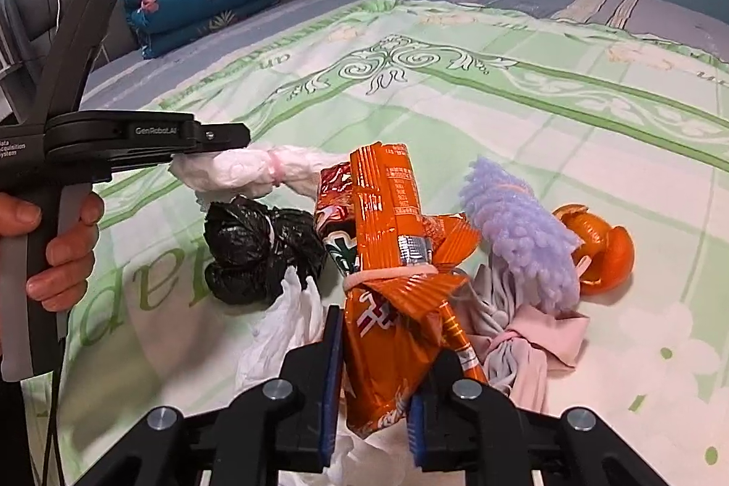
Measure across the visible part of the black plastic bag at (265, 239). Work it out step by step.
Actual span ≈ 6.0 cm
Opposite edges: (265, 205), (265, 301)
Apparent span = 301 − 205 = 96 px
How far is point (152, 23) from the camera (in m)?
1.056
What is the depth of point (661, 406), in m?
0.128
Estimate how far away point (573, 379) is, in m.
0.159
